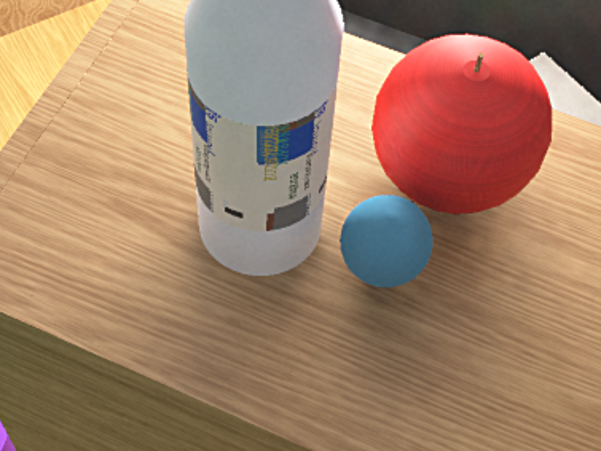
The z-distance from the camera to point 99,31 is 58.1 cm.
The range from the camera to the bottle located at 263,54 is 38.0 cm.
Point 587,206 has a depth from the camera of 53.4 cm.
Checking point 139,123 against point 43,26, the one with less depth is point 139,123.
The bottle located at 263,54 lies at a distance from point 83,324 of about 17.3 cm.
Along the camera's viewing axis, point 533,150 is 48.0 cm out.
